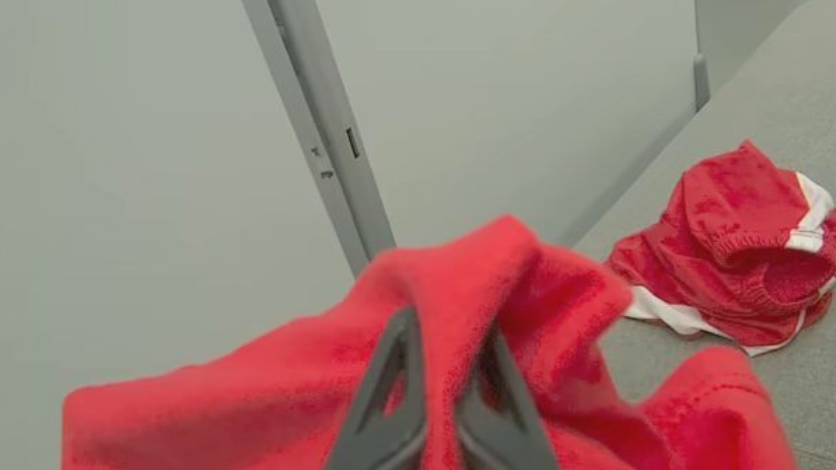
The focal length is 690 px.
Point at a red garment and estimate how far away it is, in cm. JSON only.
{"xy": [728, 269], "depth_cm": 51.2}
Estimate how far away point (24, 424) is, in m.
0.56
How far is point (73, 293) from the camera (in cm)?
57.2
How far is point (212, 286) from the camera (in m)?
0.67
